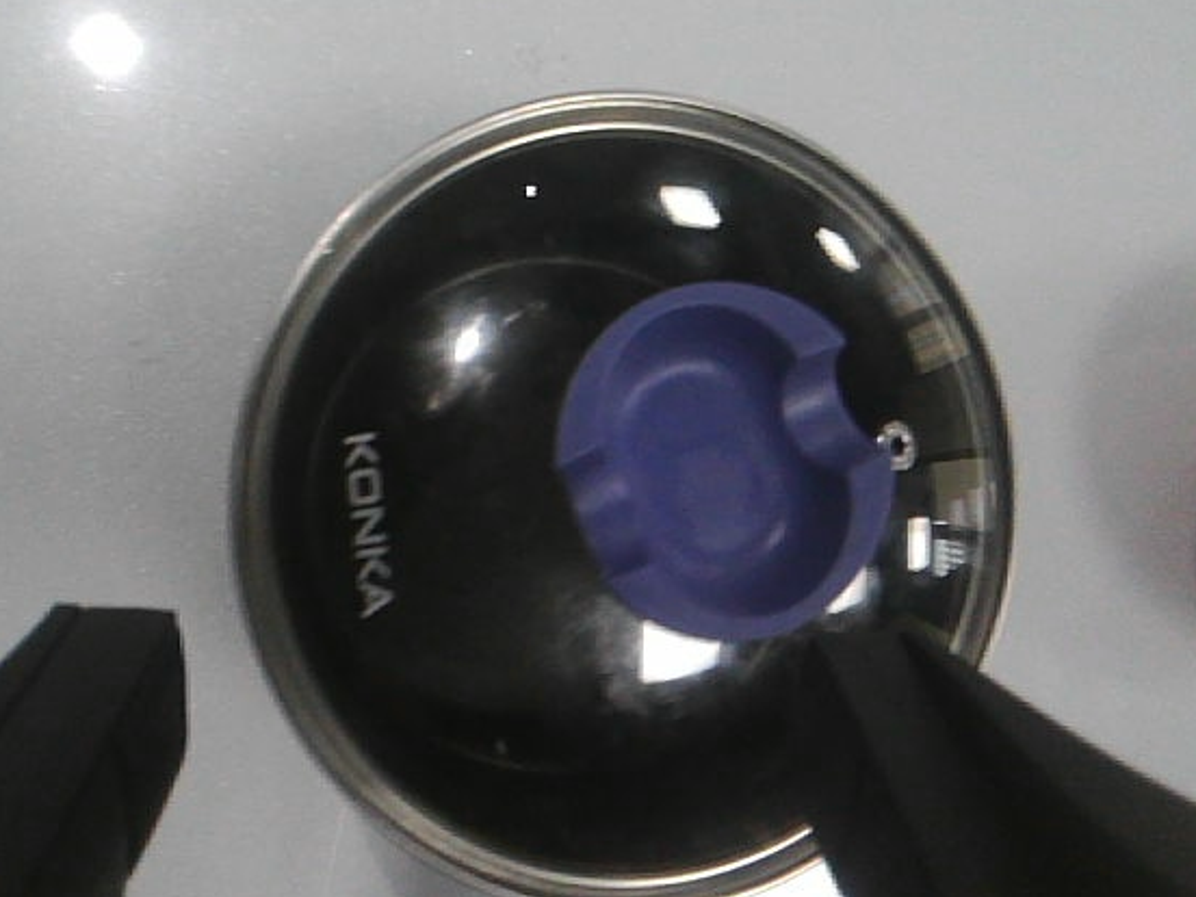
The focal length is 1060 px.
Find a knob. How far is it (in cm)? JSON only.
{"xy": [726, 492], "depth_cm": 18.9}
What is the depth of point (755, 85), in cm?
34.3
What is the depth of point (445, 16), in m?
0.328
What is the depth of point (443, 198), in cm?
22.2
